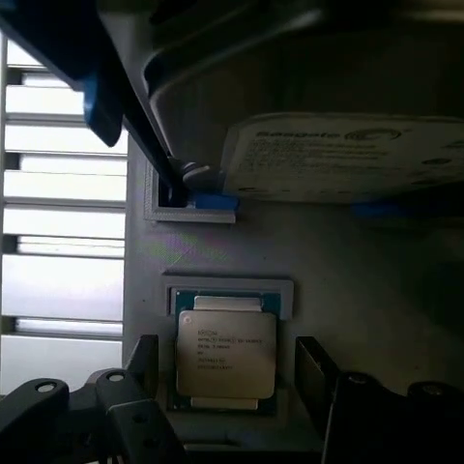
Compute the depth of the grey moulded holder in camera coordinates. 6.3 in.
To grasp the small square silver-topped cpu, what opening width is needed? 1.7 in.
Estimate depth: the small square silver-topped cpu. 6.2 in.
